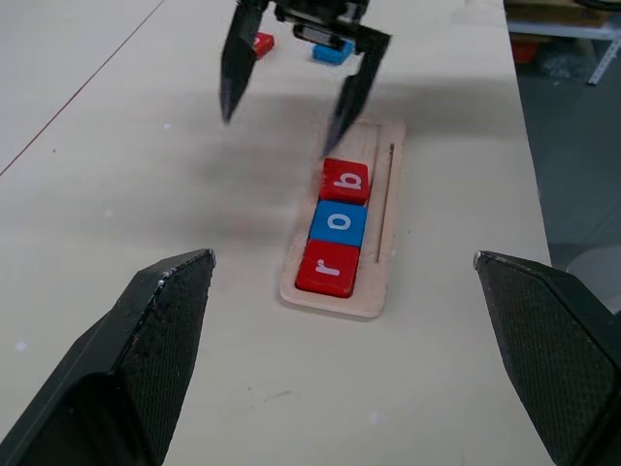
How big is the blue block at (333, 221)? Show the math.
Real size ≈ 3.1 cm
Edge pixels: (313, 218), (364, 227)
Size in the image = √((364 − 313)² + (227 − 218)²) = 52 px
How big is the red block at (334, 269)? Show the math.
Real size ≈ 3.1 cm
Edge pixels: (300, 263), (355, 273)
Size in the image = √((355 − 300)² + (273 − 263)²) = 56 px
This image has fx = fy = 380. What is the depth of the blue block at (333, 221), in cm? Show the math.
Depth = focal length × real size ÷ size in the image = 380 × 3.1 ÷ 52 = 22.7 cm
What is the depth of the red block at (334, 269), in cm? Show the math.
Depth = focal length × real size ÷ size in the image = 380 × 3.1 ÷ 56 = 21.0 cm
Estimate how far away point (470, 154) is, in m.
0.279
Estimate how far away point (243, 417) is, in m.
0.174
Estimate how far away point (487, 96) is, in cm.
32.3
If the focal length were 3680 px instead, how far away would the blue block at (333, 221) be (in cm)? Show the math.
Depth = focal length × real size ÷ size in the image = 3680 × 3.1 ÷ 52 = 219.4 cm
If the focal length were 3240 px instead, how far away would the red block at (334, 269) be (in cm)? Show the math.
Depth = focal length × real size ÷ size in the image = 3240 × 3.1 ÷ 56 = 179.4 cm
